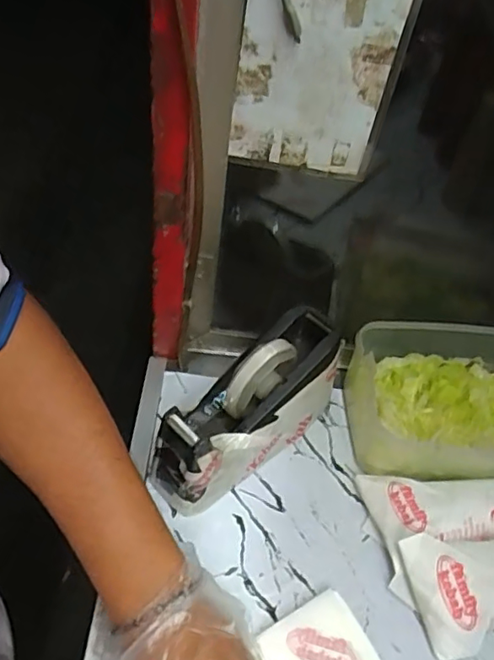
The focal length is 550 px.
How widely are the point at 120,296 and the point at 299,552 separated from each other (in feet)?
0.998

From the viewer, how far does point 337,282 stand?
2.230 feet

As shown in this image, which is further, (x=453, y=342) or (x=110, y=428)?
(x=453, y=342)

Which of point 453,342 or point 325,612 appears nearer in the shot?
point 325,612

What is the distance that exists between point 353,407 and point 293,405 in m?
0.117

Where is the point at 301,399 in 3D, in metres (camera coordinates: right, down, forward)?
(0.050, 0.064, 0.514)

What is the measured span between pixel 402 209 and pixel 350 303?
17.0 centimetres

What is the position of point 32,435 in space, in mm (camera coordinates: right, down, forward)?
(-150, 74, 386)

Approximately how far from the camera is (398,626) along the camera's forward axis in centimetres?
45.7

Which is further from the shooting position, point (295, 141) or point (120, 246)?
point (120, 246)

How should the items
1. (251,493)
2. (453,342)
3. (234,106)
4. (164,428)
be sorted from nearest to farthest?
(234,106) < (164,428) < (251,493) < (453,342)

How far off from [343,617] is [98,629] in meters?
0.191

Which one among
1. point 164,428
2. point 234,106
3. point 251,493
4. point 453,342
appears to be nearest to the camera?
point 234,106

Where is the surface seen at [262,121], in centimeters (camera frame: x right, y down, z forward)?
(1.2, -15.5, 40.6)

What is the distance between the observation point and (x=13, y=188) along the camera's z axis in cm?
52.4

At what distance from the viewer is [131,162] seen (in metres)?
0.464

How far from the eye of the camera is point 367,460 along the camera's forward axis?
52.6 cm

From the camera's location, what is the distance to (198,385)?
1.939 ft

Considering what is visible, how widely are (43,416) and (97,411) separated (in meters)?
0.038

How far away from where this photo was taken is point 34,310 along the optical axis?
410 mm

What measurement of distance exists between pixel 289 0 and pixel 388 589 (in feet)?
1.476

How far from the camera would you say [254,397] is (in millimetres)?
502

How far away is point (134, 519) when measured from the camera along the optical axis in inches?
15.33
